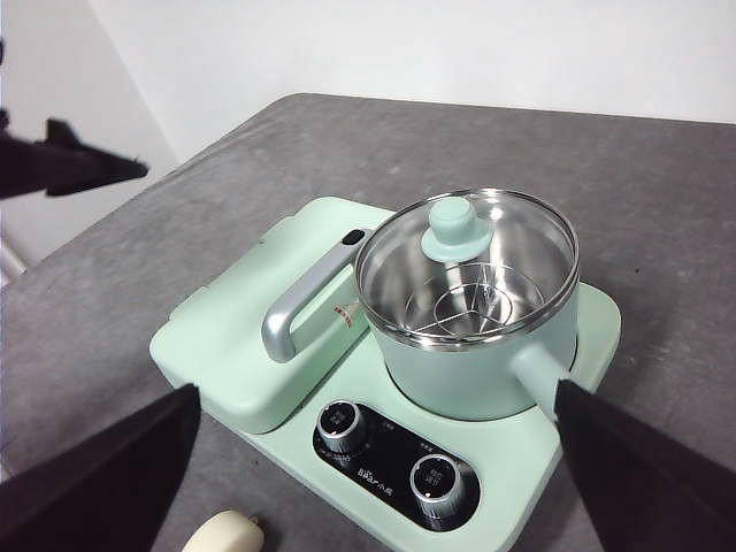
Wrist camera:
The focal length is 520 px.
**To set a sponge in the same half of the image as the lid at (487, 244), should the robot put it in the right or left half? Return JSON.**
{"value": "right"}

**If the image were spun a whole turn in its own plane, would the knob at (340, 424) lie to the left or right of the lid? Return JSON.**
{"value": "left"}

**If a loop walks image rows from top to bottom, which of the lid or the knob does it hit last? Return JSON.**
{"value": "the knob"}

